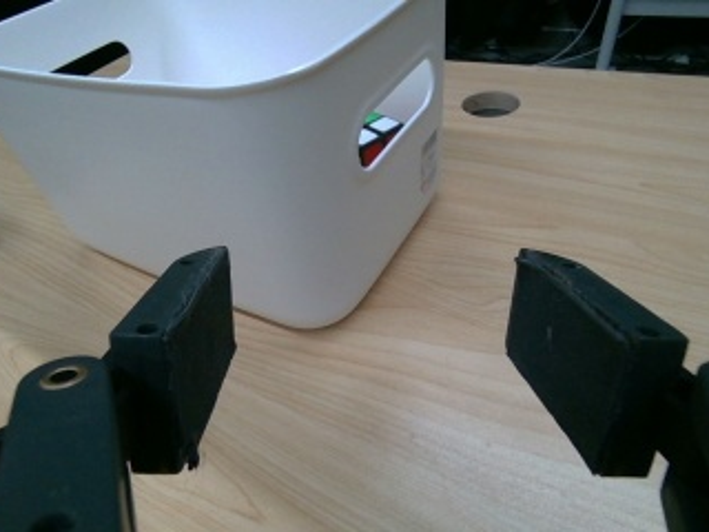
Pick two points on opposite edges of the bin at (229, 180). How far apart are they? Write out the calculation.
True size ≈ 25.3 cm
Edges: (25, 164), (437, 164)
Size in pixels = 437 - 25 = 412 px
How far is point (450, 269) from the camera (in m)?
0.292
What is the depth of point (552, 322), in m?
0.086
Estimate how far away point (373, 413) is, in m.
0.232
